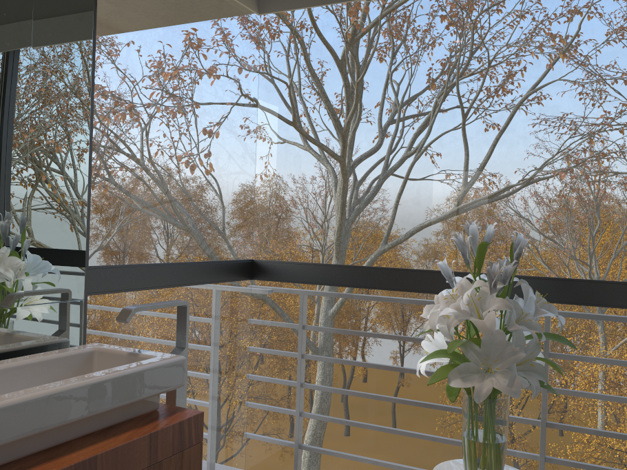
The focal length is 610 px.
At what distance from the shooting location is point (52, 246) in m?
1.80

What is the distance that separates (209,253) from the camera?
14874mm

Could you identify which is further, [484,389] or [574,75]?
[574,75]

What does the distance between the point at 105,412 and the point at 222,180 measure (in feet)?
12.3

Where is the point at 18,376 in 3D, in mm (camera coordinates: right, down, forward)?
(-753, 362, 1575)

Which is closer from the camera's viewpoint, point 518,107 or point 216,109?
point 216,109

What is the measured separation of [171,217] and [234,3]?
761cm

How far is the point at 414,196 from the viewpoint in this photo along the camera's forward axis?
4727 millimetres

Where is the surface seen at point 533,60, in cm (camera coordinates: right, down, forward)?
(154, -122, 426)

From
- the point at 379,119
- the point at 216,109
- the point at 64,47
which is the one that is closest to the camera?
the point at 64,47

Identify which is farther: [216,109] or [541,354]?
[216,109]

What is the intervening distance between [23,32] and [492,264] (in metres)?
1.44

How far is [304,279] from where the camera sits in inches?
105

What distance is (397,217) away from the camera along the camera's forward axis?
15.8ft

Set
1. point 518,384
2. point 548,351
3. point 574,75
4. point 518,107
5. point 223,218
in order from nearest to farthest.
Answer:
point 518,384
point 574,75
point 548,351
point 518,107
point 223,218

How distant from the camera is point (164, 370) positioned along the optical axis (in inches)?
64.5

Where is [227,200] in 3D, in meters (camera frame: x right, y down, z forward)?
(-0.72, -0.29, 5.13)

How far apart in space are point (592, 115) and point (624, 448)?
2803 centimetres

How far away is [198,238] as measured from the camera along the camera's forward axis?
14457 millimetres

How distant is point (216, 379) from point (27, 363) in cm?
581

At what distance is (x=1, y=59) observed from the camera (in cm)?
161

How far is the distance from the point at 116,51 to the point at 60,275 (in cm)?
1513

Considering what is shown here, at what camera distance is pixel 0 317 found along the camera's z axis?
1.65 meters
